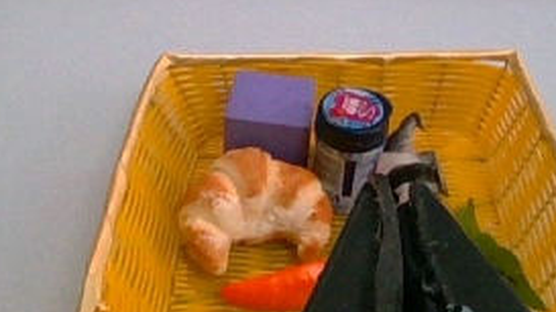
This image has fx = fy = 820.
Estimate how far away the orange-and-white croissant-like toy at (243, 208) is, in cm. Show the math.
Physical span: about 9.5 cm
Endpoints: (178, 219), (326, 196)
Span in the image = sqrt((326 - 178)^2 + (219 - 196)^2) = 150 px
Depth = focal length * physical span / span in the image = 820 * 9.5 / 150 = 51.9 cm
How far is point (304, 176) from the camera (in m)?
0.532
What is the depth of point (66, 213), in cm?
57.5
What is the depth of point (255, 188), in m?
0.515
